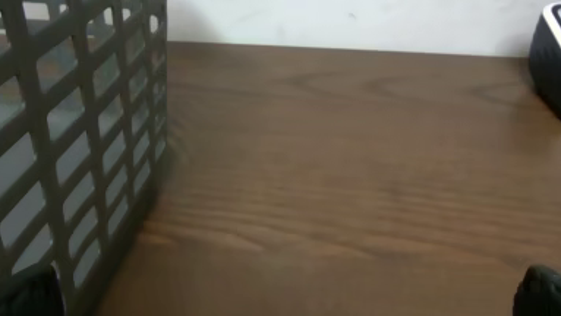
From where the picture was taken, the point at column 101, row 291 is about 29.0 cm away.
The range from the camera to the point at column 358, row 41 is 59.0 cm.
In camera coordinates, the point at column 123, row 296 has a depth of 29.4 cm.
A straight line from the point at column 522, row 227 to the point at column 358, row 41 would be 32.4 cm long.
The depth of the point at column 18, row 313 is 8.4 cm.
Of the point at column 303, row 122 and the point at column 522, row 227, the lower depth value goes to the point at column 522, row 227.
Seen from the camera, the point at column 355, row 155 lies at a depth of 41.4 cm.
